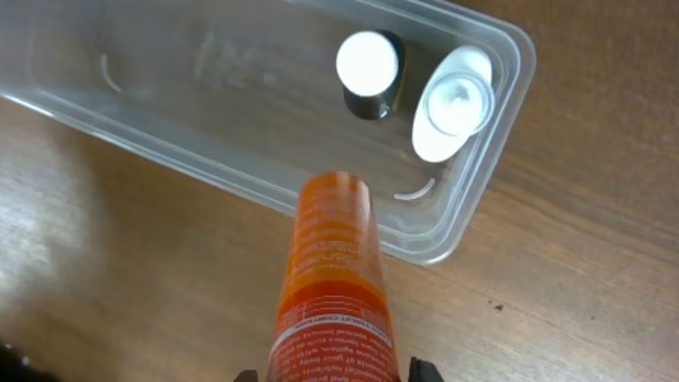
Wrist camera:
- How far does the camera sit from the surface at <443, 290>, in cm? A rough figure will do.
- 38 cm
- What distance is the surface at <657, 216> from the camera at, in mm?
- 346 mm
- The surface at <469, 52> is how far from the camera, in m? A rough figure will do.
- 0.26 m
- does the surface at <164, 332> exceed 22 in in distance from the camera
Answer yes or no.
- no
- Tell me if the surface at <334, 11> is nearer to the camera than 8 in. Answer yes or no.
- no
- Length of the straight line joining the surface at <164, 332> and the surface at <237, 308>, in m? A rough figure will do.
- 0.08 m
